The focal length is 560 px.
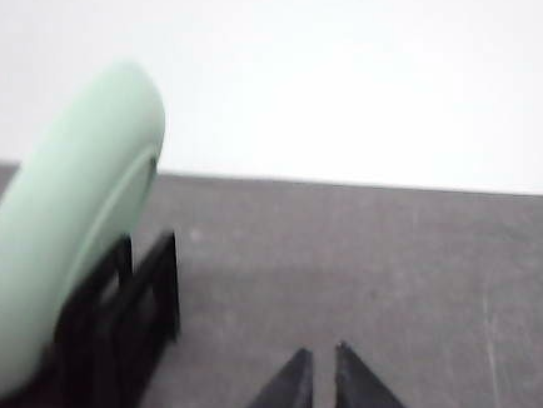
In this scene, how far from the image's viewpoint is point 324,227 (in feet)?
1.944

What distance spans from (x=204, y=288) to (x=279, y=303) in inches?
2.55

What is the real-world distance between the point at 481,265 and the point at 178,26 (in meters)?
0.435

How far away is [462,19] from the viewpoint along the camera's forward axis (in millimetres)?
653

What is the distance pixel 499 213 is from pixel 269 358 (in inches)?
15.37

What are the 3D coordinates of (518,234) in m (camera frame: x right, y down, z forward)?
(0.265, 0.033, 0.588)

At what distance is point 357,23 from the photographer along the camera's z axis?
2.180ft

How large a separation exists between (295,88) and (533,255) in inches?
13.29

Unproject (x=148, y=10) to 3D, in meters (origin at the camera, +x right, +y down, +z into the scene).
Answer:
(-0.140, -0.221, 0.680)

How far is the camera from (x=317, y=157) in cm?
72.5

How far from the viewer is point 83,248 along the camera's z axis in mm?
266

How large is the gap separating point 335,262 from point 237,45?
1.014ft

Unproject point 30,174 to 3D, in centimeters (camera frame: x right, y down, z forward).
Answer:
(-9.5, -1.1, 23.7)

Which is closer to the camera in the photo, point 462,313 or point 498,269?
point 462,313

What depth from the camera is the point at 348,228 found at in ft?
1.950

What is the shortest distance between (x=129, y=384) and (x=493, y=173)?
0.557m

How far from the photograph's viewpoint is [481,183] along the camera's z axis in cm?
71.8

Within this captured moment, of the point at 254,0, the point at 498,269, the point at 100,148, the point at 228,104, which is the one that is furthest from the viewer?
the point at 228,104

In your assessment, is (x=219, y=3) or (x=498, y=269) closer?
(x=498, y=269)

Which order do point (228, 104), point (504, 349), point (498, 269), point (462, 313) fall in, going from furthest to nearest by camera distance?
point (228, 104), point (498, 269), point (462, 313), point (504, 349)

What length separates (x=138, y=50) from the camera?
2.285 feet

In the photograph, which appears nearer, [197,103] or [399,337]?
[399,337]

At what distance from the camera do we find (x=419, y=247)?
1.819ft
